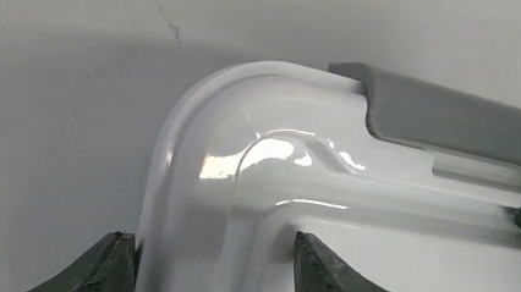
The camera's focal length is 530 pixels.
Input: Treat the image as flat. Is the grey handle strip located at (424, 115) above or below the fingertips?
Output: above
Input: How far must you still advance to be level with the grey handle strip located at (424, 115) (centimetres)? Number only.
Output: 3.1
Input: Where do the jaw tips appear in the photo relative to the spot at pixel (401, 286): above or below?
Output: above
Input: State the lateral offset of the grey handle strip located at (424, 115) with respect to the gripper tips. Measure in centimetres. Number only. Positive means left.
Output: -6.4
